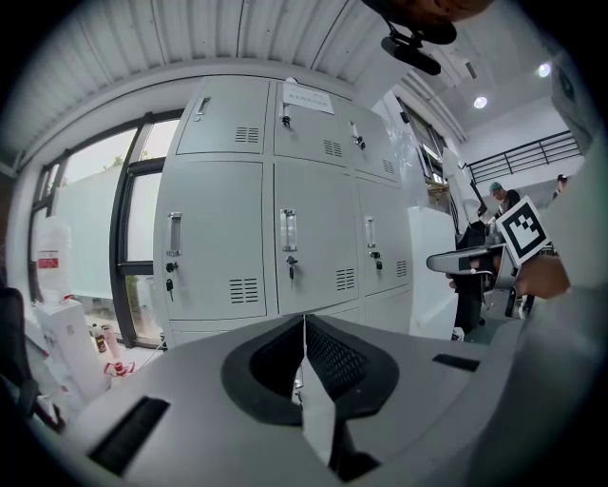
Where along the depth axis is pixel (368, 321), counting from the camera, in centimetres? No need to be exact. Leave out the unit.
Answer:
45
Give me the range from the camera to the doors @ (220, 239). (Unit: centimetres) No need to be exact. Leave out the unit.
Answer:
32
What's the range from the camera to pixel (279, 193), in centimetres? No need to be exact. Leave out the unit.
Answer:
38
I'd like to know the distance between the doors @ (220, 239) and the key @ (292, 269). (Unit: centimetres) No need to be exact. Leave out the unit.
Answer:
20
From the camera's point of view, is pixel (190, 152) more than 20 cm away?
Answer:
yes
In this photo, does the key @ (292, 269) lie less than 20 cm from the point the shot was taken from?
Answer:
no
